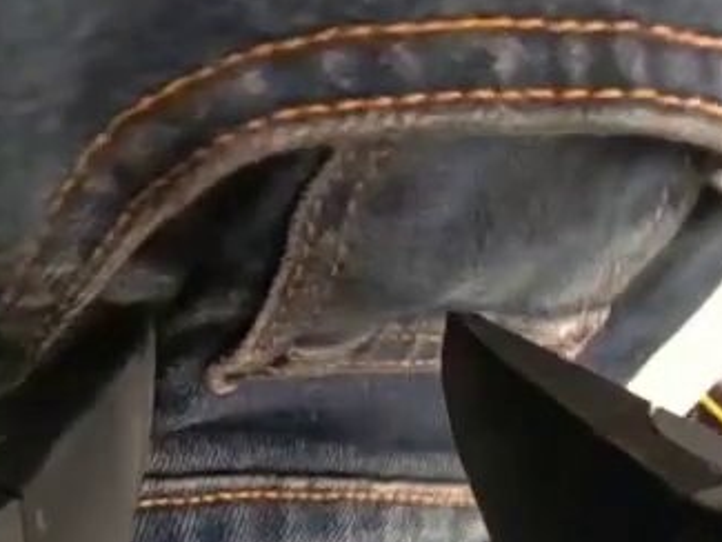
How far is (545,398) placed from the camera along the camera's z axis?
0.276 ft

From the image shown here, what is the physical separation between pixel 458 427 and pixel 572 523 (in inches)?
1.09

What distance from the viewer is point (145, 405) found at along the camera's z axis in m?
0.089

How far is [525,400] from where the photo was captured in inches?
3.48

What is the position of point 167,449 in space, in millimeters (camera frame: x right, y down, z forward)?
(-29, 27, 107)

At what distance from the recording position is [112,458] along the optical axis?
2.98 inches

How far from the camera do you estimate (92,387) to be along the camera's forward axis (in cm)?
7.4

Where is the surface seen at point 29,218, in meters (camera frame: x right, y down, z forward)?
(-0.037, -0.006, 0.076)

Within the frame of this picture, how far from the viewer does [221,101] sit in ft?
0.257

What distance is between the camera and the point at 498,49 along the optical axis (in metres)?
0.090

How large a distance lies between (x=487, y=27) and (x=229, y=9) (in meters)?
0.032

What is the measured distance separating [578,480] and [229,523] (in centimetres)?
5.9

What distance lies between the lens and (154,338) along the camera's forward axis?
0.092 metres

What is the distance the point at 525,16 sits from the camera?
0.091 metres

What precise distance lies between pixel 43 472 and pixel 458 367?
64 millimetres

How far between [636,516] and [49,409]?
0.056 metres

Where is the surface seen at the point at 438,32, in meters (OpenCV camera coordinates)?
(0.009, -0.028, 0.086)
